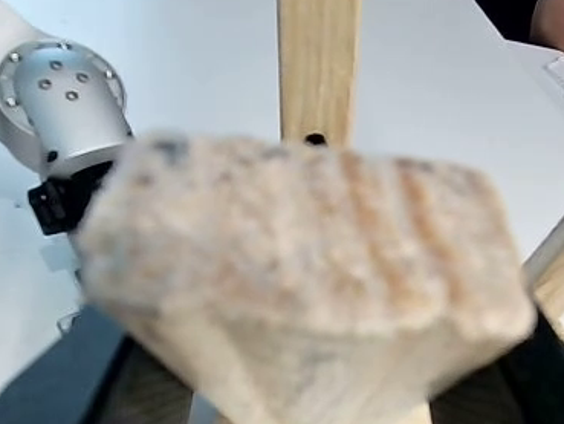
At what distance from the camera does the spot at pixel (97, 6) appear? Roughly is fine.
52 cm
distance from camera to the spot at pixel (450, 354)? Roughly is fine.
6 cm
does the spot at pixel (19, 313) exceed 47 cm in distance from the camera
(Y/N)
N
